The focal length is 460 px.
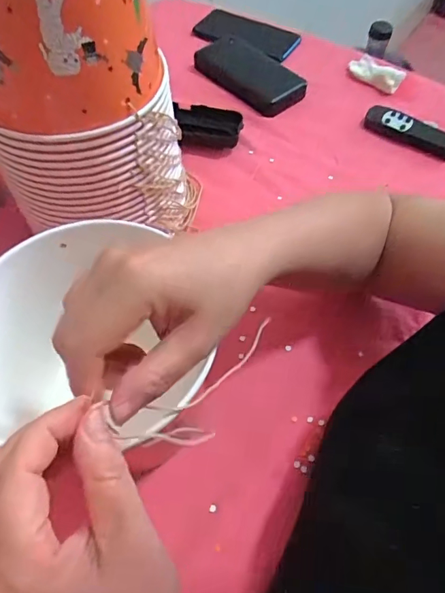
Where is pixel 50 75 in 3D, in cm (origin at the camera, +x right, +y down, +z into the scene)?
(-11.4, -14.6, 30.5)

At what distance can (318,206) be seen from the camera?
0.354 meters

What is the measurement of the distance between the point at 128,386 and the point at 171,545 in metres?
0.189

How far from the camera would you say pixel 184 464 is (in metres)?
0.359

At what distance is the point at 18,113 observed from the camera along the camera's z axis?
32.8 centimetres

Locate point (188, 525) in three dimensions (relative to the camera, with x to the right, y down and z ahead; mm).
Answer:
(-25, 172, 347)

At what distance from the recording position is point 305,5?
27.84 inches

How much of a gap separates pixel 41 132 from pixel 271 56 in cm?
41.7

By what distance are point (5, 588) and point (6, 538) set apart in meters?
0.016

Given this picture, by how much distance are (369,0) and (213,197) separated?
1.955 feet

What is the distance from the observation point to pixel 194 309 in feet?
0.732

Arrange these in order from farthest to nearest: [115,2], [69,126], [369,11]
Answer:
[369,11] > [69,126] > [115,2]

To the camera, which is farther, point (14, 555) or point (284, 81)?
point (284, 81)

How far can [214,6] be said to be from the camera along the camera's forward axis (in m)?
0.735

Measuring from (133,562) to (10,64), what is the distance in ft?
0.977

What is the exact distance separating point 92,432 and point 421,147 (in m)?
0.524

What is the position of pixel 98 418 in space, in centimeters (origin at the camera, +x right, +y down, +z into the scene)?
(-5.5, 5.4, 20.4)

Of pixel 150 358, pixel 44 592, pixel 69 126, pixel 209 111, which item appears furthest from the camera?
pixel 209 111

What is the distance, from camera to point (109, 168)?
1.226 feet

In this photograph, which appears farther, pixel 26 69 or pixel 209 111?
pixel 209 111

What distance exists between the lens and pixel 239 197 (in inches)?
20.72

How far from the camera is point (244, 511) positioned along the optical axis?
354 mm
